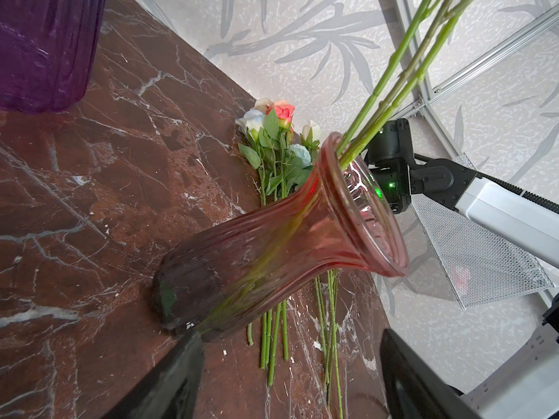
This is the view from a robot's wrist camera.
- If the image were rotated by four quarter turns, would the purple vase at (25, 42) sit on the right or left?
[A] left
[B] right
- [A]
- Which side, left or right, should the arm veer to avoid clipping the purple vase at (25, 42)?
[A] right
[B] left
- [A]
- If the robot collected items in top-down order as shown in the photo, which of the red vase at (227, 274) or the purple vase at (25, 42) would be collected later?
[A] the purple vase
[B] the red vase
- [B]
